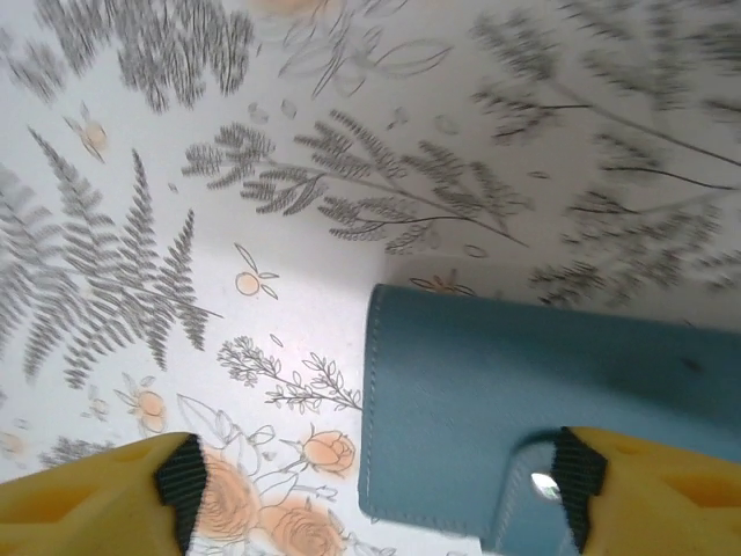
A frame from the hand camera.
(1) 0.05 meters forward along the gripper axis — would that still leave it short of the card holder at (544,395)? Return a boolean.
Solution: False
(2) Would lining up on the card holder at (544,395) mean heading right? Return a boolean.
Solution: True
